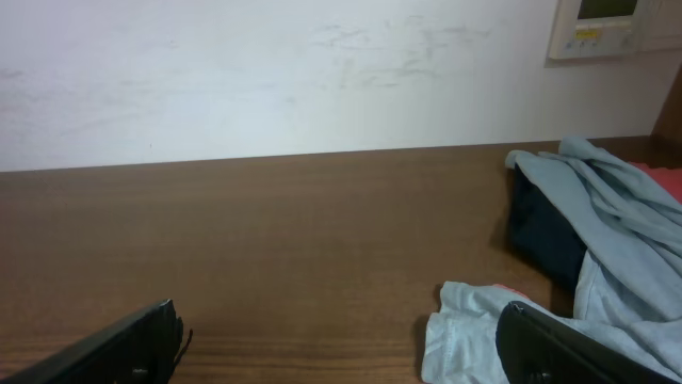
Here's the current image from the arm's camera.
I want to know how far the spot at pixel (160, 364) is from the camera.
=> Approximately 3.4 inches.
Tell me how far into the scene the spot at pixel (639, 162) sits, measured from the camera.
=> The spot at pixel (639, 162) sits about 21.0 inches away.
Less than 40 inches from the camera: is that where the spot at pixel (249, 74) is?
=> yep
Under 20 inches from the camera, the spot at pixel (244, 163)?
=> nope
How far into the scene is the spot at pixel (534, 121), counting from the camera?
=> It's about 23.7 inches away.
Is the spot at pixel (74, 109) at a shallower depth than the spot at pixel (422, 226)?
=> nope
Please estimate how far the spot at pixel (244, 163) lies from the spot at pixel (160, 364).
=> My estimate is 21.4 inches.
